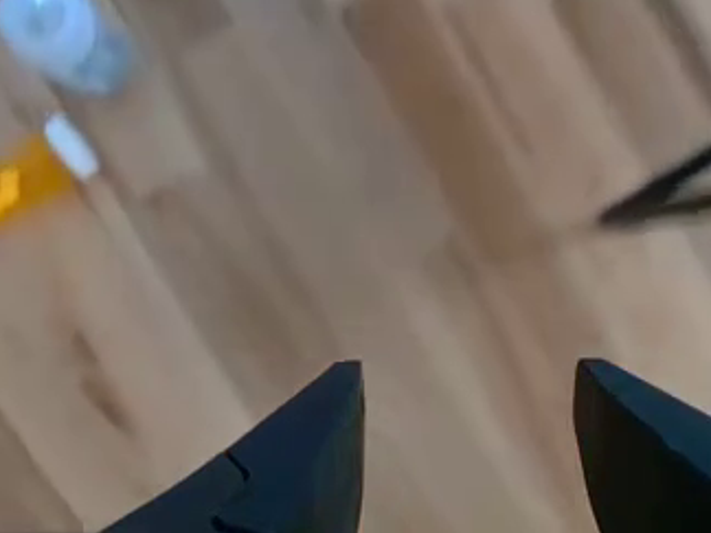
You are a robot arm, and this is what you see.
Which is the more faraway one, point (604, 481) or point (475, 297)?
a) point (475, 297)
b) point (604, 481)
a
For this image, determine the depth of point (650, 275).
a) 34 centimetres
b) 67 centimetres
a
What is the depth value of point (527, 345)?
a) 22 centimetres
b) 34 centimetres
b
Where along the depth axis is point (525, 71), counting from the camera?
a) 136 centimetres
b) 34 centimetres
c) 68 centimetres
b
